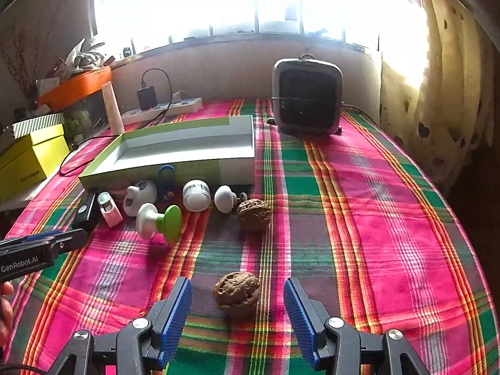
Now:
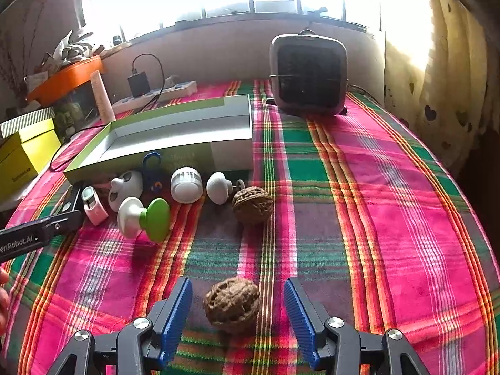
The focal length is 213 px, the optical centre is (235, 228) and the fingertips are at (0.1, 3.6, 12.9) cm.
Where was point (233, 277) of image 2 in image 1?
[237, 271]
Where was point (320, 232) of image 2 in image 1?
[312, 238]
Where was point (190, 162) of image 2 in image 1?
[200, 176]
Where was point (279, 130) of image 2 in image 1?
[278, 149]
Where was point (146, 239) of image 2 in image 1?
[160, 240]
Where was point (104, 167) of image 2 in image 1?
[119, 176]
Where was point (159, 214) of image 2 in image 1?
[173, 219]
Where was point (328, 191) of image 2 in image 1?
[319, 204]
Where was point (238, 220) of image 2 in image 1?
[241, 227]
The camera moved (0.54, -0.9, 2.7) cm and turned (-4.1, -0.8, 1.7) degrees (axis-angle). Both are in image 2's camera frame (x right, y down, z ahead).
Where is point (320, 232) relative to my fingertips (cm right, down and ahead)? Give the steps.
Same point in image 1: (312, 238)
Lens distortion: small
Corrected for the turn = (312, 238) rotated by (4.1, 0.8, -1.7) degrees = (315, 220)
Parallax in y = 220 − 232 = -12 px
Pixels from centre = 220 − 228 = -8 px
Depth = (focal length × move down − pixels from centre × move ahead) / parallax = (213 × (-0.9) − (-8) × 2.7) / (-12) = (-191.7 − (-21.6)) / (-12) = -170.1 / (-12) = 14.2 cm
Right of the camera ≈ 6.0 cm
Down from the camera ≈ 0.3 cm
Offset = (right, down, depth) − fingertips = (6.0, 0.3, 14.2) − (0.1, 3.6, 12.9) = (5.9, -3.3, 1.3) cm
Is that point where the fingertips would close? no
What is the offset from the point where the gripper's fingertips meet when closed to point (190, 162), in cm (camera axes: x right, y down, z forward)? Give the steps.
Same point in image 1: (200, 176)
Lens distortion: small
Corrected for the turn = (200, 176) rotated by (4.1, 0.8, -1.7) degrees = (201, 161)
Parallax in x = 201 − 190 = 11 px
Pixels from centre = 201 − 235 = -34 px
Depth = (focal length × move right − pixels from centre × move ahead) / parallax = (213 × 0.54 − (-34) × 2.7) / 11 = (115.02 − (-91.8)) / 11 = 206.82 / 11 = 18.8 cm
Right of the camera ≈ -4.2 cm
Down from the camera ≈ -6.1 cm
Offset = (right, down, depth) − fingertips = (-4.2, -6.1, 18.8) − (0.1, 3.6, 12.9) = (-4.3, -9.7, 5.9) cm
Is that point where the fingertips would close? no
